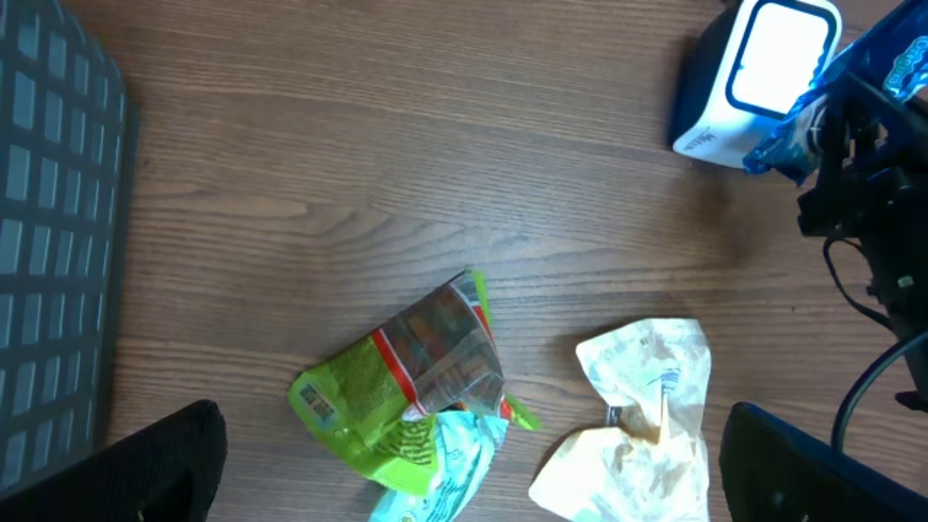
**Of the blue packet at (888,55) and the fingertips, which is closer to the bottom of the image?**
the fingertips

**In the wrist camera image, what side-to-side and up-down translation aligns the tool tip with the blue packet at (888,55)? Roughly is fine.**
right by 26 cm, up by 6 cm

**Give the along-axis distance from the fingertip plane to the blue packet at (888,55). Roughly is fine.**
roughly 25 cm

